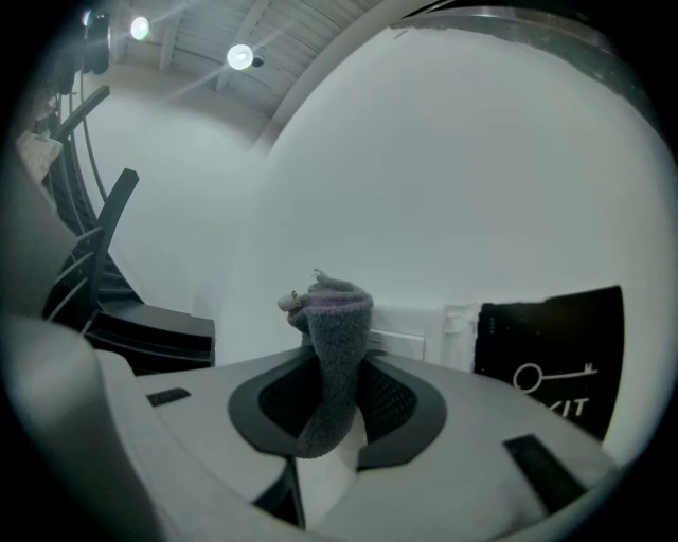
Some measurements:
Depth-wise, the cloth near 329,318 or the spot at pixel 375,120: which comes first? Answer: The cloth near 329,318
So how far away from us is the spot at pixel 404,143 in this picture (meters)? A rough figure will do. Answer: About 0.12 meters
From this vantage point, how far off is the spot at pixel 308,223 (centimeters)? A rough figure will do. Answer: About 22 centimeters
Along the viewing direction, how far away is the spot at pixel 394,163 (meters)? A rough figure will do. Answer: About 0.13 meters
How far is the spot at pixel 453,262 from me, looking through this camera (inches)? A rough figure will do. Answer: About 3 inches
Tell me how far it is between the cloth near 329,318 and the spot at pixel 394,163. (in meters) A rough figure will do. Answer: About 0.14 meters
